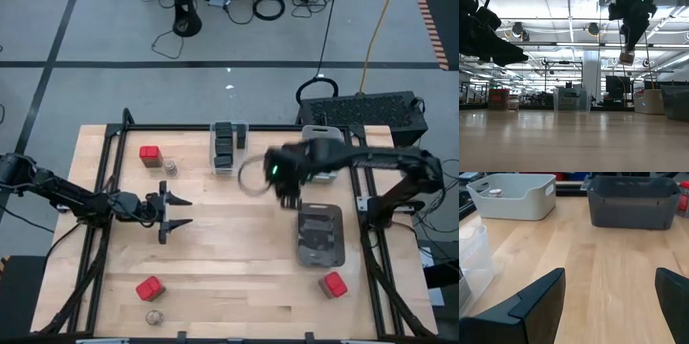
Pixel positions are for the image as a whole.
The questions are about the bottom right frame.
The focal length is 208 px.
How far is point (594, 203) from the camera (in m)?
0.43
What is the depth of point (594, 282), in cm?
31.2
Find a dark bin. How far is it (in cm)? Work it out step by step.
Location: (632, 203)
Edges: (588, 200), (677, 204)
Apparent size = sqrt((677 - 588)^2 + (204 - 200)^2) = 89 px
Physical size: about 18.0 cm
Depth = focal length * physical size / apparent size = 208 * 18.0 / 89 = 42.1 cm
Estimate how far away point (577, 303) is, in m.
0.28
